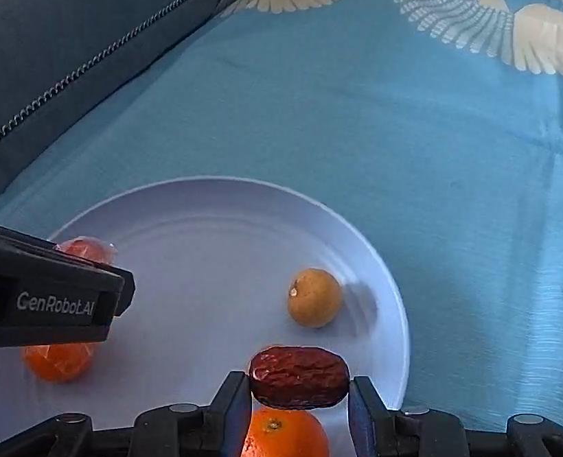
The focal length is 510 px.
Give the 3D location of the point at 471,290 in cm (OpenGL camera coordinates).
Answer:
(10.2, -3.3, -26.2)

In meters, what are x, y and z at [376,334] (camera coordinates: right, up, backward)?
(0.043, -0.048, -0.228)

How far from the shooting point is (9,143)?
32.4cm

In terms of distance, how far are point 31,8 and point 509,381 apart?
38.2 centimetres

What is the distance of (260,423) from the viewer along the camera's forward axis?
0.610 feet

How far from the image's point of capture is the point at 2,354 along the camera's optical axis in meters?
0.219

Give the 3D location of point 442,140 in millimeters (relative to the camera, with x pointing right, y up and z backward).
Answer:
(113, 63, -347)

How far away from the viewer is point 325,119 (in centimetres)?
36.4

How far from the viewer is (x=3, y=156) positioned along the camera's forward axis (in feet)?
1.048

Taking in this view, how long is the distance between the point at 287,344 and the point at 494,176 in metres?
0.185

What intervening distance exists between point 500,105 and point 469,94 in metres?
0.027

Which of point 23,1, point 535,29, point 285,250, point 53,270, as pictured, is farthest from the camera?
point 535,29

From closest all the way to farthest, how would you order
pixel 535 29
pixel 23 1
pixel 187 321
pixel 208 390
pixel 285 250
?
pixel 208 390 → pixel 187 321 → pixel 285 250 → pixel 23 1 → pixel 535 29

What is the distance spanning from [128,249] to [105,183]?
2.51 inches

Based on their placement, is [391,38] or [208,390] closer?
[208,390]

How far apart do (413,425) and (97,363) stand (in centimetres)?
18.4

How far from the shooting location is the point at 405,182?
1.048ft

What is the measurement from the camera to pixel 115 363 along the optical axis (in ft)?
0.767

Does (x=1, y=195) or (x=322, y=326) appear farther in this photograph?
(x=1, y=195)

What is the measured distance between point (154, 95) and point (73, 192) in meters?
0.112

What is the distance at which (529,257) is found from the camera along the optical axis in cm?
27.4

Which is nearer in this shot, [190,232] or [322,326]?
[322,326]

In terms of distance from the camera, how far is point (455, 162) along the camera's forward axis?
331 mm
